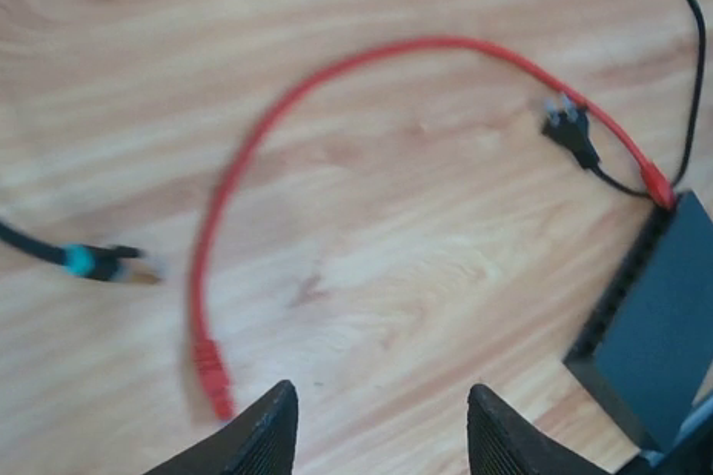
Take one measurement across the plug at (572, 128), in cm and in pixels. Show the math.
True span ≈ 4.0 cm
Opposite edges: (546, 106), (593, 146)
Span in the image = √((593 - 546)² + (146 - 106)²) = 62 px
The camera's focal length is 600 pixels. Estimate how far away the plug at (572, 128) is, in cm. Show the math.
Depth = focal length × true span / span in the image = 600 × 4.0 / 62 = 38.7 cm
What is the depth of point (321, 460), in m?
0.30
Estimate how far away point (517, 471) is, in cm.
9.4
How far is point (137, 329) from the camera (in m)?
0.26
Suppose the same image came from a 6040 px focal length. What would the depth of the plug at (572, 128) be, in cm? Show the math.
Depth = focal length × true span / span in the image = 6040 × 4.0 / 62 = 389.7 cm
